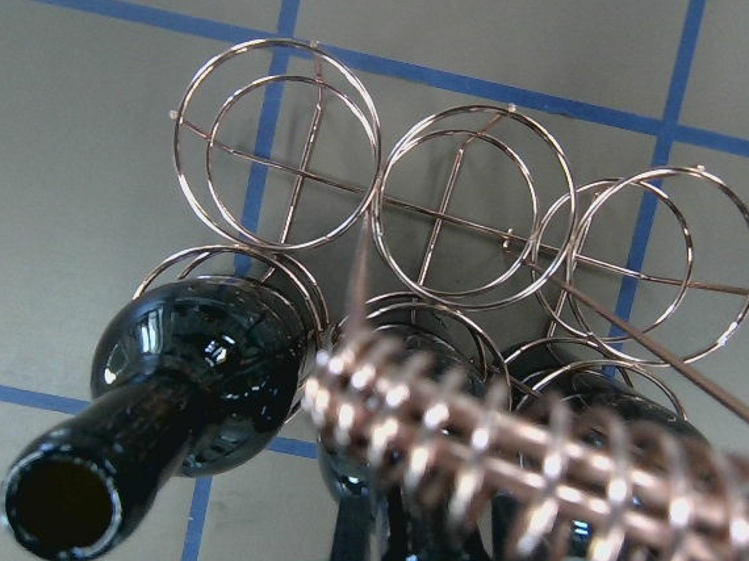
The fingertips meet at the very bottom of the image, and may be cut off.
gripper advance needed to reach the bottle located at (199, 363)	4 cm
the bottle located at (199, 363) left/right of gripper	Left
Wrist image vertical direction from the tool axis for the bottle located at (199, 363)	Up
